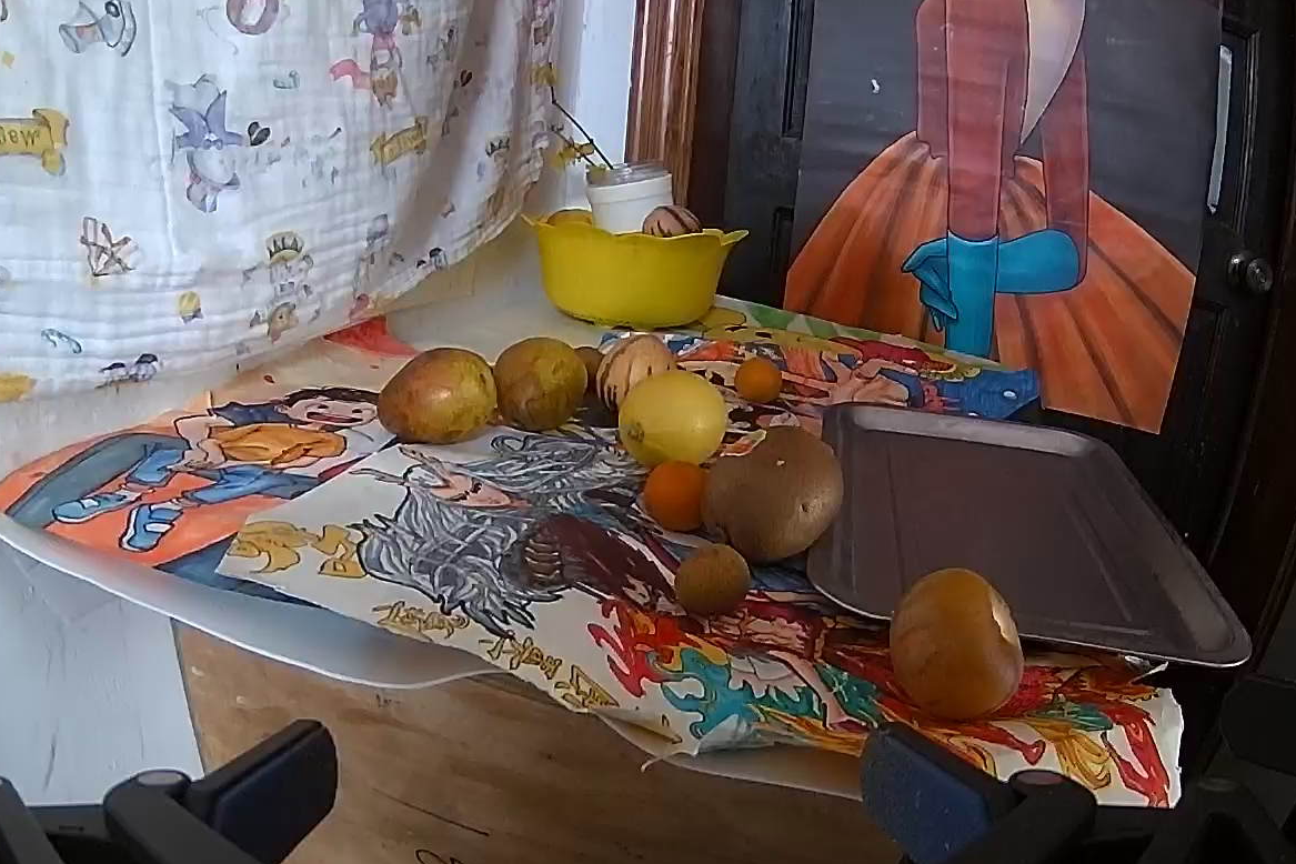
Query: Horizontally, relative to the yellow lemon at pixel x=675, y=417, is the metal tray at pixel x=1045, y=512 left or right in the picture? Return JSON.
Result: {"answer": "right"}
Query: The metal tray at pixel x=1045, y=512 stays put; if you carried the brown kiwi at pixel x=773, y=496 there, would you move it right or left across the image? Return JSON.
Result: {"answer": "right"}
Query: Which way along the image's horizontal axis does the yellow bowl at pixel x=644, y=281 need to go to meet the metal tray at pixel x=1045, y=512? Reply with left or right. Return JSON.
Result: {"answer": "right"}
